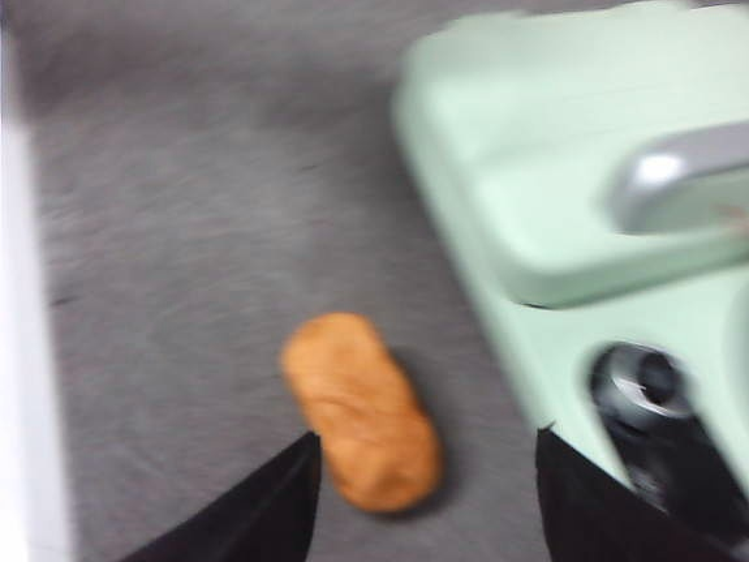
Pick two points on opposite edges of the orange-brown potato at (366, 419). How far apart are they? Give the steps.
Real size ~ 9.8 cm
Edge pixels: (318, 317), (408, 506)
Size in pixels = sqrt((408 - 318)**2 + (506 - 317)**2) = 209 px
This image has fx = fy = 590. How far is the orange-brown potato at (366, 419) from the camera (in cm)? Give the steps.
Distance = focal length * real size / size in pixels = 590 * 9.8 / 209 = 27.7 cm
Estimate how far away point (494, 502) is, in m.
0.289
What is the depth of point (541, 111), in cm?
30.6
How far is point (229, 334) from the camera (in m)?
0.312
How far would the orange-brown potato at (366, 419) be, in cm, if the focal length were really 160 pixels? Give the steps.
Distance = focal length * real size / size in pixels = 160 * 9.8 / 209 = 7.5 cm
